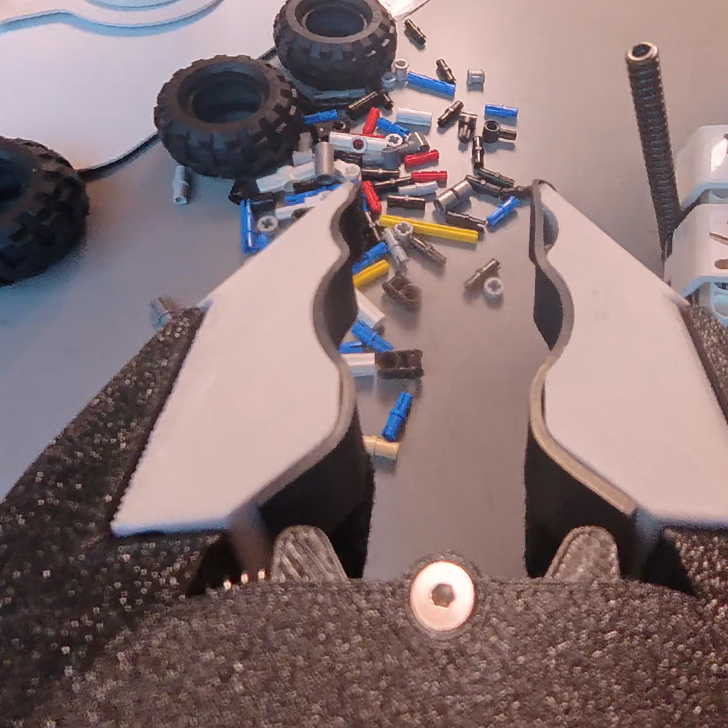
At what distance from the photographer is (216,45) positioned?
252mm

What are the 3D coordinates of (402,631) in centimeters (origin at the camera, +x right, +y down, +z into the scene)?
(0.4, 2.3, 5.6)

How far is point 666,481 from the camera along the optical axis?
0.07 meters

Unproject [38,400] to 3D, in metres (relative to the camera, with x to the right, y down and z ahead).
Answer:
(-0.098, 0.007, 0.197)

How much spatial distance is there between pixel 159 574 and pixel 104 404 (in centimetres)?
2.8

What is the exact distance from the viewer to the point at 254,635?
0.190 feet

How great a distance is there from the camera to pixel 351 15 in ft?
0.78

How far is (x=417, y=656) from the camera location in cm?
5.5

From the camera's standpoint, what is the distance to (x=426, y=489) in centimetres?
17.9

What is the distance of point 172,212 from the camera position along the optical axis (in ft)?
0.73

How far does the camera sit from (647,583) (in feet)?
0.23

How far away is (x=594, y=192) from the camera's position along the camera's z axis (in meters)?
0.22

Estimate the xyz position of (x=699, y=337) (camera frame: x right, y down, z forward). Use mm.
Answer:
(54, -4, 81)
